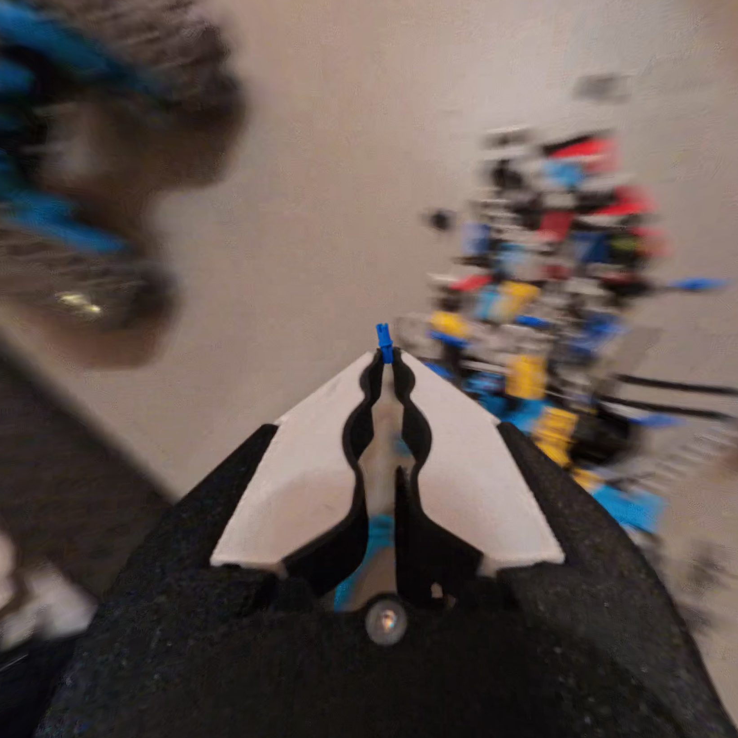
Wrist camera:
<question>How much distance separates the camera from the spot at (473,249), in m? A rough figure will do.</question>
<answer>0.20m</answer>
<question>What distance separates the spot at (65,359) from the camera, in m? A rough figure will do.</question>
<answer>0.26m</answer>
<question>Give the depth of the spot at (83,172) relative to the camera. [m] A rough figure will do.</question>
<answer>0.24m</answer>
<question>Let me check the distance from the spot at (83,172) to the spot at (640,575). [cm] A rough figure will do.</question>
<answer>32cm</answer>
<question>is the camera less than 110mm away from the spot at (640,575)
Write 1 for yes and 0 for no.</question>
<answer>1</answer>
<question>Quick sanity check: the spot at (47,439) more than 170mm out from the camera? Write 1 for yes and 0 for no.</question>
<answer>1</answer>
